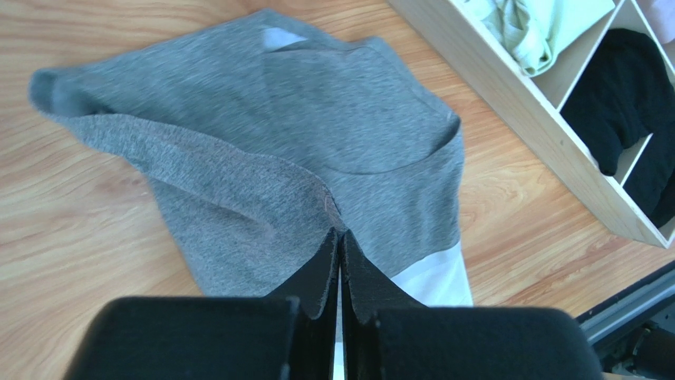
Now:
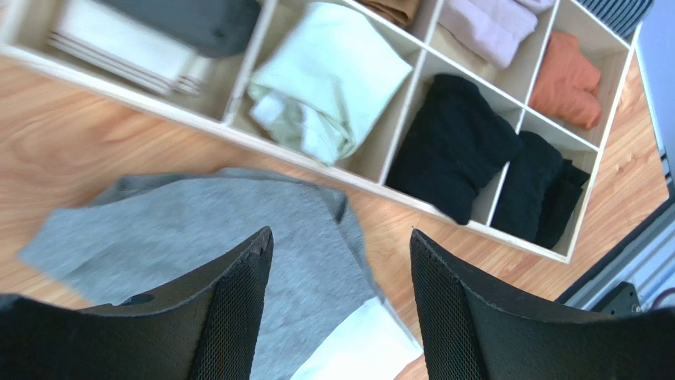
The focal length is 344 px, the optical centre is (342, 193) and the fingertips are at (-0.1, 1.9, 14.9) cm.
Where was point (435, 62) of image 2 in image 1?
[627, 14]
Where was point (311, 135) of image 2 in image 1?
[532, 37]
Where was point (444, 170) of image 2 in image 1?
[607, 118]
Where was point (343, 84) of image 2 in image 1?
out of view
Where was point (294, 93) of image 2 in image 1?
out of view
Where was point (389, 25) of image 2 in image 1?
out of view
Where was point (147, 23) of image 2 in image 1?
out of view
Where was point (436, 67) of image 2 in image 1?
[624, 19]
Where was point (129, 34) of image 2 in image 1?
out of view
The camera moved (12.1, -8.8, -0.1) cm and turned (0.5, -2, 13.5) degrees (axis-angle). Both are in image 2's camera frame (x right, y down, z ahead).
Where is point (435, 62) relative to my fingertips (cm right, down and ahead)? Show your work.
Match in image 1: (627, 14)
Lens distortion: small
With the camera's turn undone = (627, 14) rotated by (-0.5, 2, -13.5) degrees = (595, -51)
Shift in x = 595 - 435 = 160 px
Pixels from centre = 595 - 342 = 253 px
Depth = (focal length × move right - pixels from centre × move ahead) / shift = (344 × 12.1 - 253 × (-0.1)) / 160 = (4162.4 - (-25.3)) / 160 = 4187.7 / 160 = 26.2 cm
Right of the camera = (x - centre x) × depth / focal length = (435 - 342) × 26.2 / 344 = 7.1 cm
Down from the camera = (y - centre y) × depth / focal length = (62 - 193) × 26.2 / 344 = -10.0 cm
Offset = (right, down, depth) - fingertips = (7.1, -10.0, 26.2) - (-0.1, 1.9, 14.9) = (7.2, -11.9, 11.3) cm
If I closed now, would that point be between the fingertips? no
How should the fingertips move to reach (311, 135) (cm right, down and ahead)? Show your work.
Match in image 1: (532, 37)
Lens distortion: small
With the camera's turn undone = (532, 37) rotated by (-0.5, 2, -13.5) degrees = (505, -4)
Shift in x = 505 - 311 = 194 px
Pixels from centre = 505 - 342 = 163 px
Depth = (focal length × move right - pixels from centre × move ahead) / shift = (344 × 12.1 - 163 × (-0.1)) / 194 = (4162.4 - (-16.3)) / 194 = 4178.7 / 194 = 21.5 cm
Right of the camera = (x - centre x) × depth / focal length = (311 - 342) × 21.5 / 344 = -1.9 cm
Down from the camera = (y - centre y) × depth / focal length = (135 - 193) × 21.5 / 344 = -3.6 cm
Offset = (right, down, depth) - fingertips = (-1.9, -3.6, 21.5) - (-0.1, 1.9, 14.9) = (-1.8, -5.5, 6.6) cm
If I closed now, would that point be between the fingertips? no
